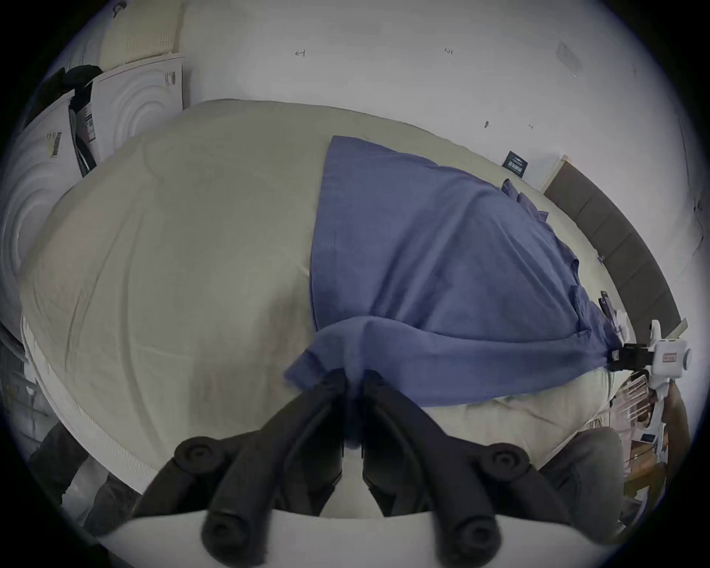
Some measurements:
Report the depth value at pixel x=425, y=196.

28.2 centimetres.

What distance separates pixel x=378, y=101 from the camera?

72.8 centimetres.

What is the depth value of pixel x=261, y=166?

24.1 centimetres.

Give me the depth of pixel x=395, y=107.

74.7 centimetres.

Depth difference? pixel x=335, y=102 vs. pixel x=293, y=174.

49.7 centimetres.

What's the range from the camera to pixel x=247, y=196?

20.0 centimetres.

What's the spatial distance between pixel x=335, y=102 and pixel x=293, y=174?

86.6 centimetres.

